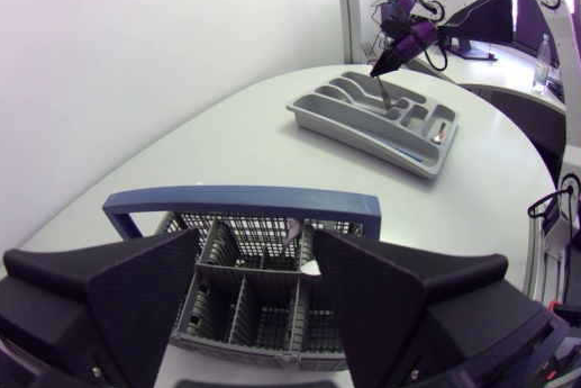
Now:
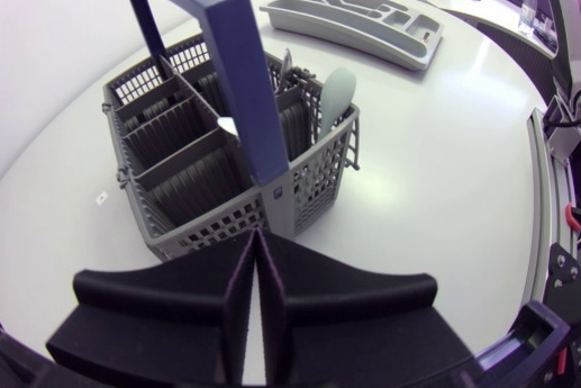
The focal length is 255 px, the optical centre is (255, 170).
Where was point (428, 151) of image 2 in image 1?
hidden
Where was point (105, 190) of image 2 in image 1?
hidden
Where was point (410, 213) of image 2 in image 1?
hidden
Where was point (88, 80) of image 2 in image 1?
[121, 158]
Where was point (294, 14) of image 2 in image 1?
[317, 117]
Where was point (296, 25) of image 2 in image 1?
[319, 127]
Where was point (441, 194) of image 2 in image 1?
hidden
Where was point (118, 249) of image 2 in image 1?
hidden
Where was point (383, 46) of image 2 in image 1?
[398, 157]
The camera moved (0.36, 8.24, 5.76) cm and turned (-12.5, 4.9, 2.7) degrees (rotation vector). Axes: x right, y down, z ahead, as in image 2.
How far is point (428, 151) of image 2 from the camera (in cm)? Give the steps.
Same point in image 1: hidden, so can't triangulate
Estimated depth ≈ 25.9 cm
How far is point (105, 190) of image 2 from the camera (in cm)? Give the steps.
Same point in image 1: hidden, so can't triangulate
Estimated depth ≈ 30.4 cm
